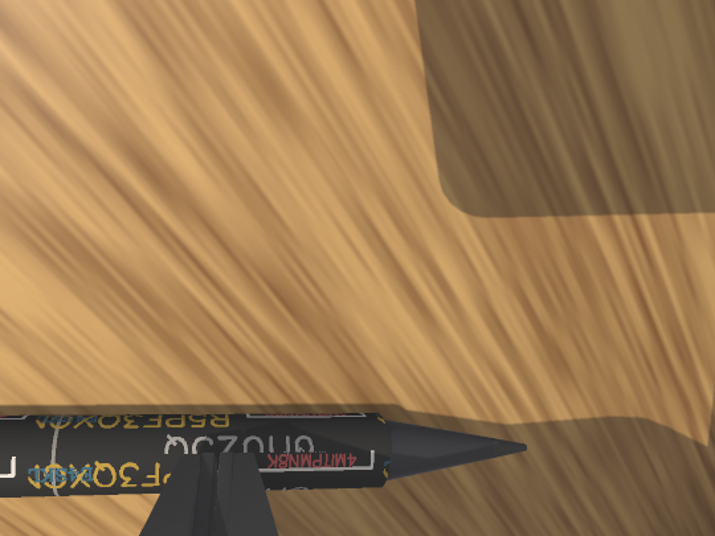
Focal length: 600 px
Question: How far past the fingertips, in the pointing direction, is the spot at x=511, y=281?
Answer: Around 2.3cm forward.

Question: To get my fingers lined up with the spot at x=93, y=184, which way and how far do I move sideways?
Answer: Estimate: 1.7cm left.

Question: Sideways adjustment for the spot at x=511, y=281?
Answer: Probably 5.3cm right.

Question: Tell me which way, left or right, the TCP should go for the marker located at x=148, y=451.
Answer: That's left.

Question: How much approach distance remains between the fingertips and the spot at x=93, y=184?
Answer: Something like 1.9cm.

